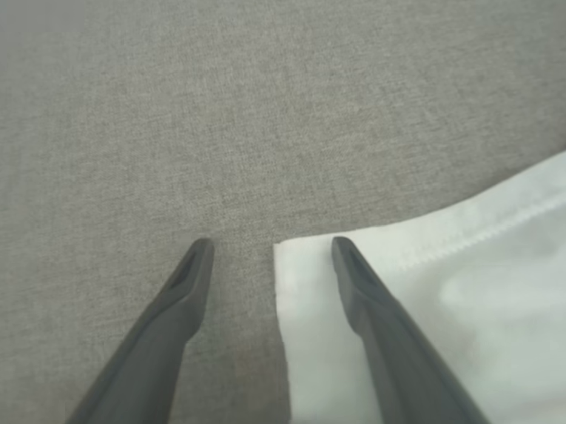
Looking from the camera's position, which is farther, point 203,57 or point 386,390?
point 203,57

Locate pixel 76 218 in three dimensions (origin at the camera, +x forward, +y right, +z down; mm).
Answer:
(111, -79, 2)

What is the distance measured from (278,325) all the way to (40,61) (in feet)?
0.550

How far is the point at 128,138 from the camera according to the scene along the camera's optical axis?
0.122 metres

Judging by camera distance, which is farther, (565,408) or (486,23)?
(486,23)

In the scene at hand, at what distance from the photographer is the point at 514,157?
4.66 inches

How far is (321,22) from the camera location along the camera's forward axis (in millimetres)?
144

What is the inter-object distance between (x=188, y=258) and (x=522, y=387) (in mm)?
109

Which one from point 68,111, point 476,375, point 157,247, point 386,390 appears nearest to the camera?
point 386,390

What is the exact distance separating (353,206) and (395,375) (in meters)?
0.062

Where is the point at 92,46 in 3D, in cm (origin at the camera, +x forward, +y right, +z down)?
(14.3, -9.3, -8.1)

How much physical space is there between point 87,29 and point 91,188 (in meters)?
0.094

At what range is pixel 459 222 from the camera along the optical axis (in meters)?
0.105

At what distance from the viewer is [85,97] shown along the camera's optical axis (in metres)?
0.131

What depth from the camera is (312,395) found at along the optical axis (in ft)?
0.298

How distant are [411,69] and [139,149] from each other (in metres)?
0.122

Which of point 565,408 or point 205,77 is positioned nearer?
point 565,408

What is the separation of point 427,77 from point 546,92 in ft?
0.178

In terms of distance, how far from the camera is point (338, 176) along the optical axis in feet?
0.377

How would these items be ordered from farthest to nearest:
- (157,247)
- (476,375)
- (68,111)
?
(68,111) > (157,247) > (476,375)

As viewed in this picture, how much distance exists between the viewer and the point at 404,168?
11.6cm

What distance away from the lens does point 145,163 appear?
0.118 m

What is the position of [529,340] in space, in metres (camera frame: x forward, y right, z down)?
(0.089, 0.077, 0.040)
